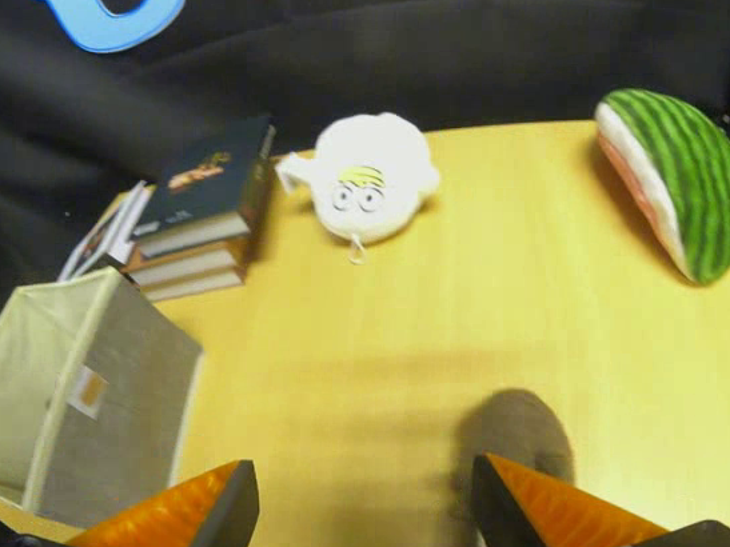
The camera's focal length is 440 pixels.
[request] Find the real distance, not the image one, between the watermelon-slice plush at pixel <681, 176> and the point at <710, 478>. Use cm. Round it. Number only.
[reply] 32
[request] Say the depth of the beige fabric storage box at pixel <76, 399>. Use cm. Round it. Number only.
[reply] 28
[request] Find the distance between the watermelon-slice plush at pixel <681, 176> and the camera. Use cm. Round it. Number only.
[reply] 34
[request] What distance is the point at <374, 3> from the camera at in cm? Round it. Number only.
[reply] 60
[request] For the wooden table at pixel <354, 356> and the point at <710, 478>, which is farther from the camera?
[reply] wooden table at pixel <354, 356>
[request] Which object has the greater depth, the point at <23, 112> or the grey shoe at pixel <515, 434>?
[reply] point at <23, 112>
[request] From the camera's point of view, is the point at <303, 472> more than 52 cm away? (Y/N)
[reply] N
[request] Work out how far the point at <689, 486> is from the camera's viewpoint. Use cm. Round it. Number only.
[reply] 23
